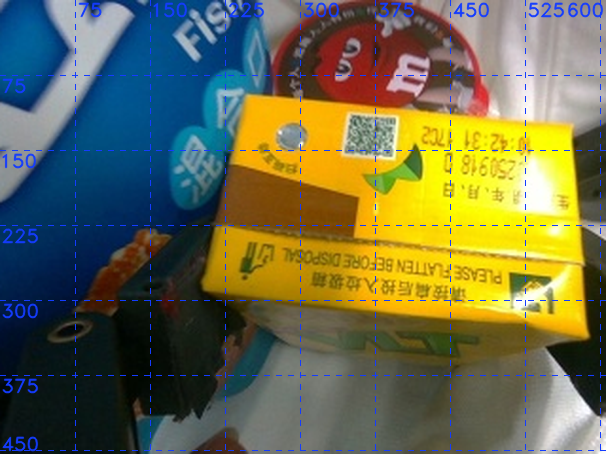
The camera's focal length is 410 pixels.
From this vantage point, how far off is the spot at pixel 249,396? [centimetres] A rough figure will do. The distance between the camera and the spot at pixel 249,396 comes out to 16 cm.
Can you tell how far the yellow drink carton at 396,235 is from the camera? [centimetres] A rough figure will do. Relative to the camera, the yellow drink carton at 396,235 sits at a depth of 7 cm.
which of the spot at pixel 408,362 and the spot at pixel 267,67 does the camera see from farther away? As for the spot at pixel 408,362 and the spot at pixel 267,67, the farther away is the spot at pixel 408,362.
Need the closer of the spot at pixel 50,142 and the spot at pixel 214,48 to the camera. Out of the spot at pixel 50,142 and the spot at pixel 214,48, closest to the camera is the spot at pixel 50,142.
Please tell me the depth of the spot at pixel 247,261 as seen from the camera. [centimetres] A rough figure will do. The spot at pixel 247,261 appears at a camera distance of 7 cm.
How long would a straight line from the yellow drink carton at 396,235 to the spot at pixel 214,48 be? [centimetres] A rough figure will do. The distance of the yellow drink carton at 396,235 from the spot at pixel 214,48 is about 5 cm.
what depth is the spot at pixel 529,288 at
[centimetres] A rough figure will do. From where the picture was taken, the spot at pixel 529,288 is about 6 cm away.
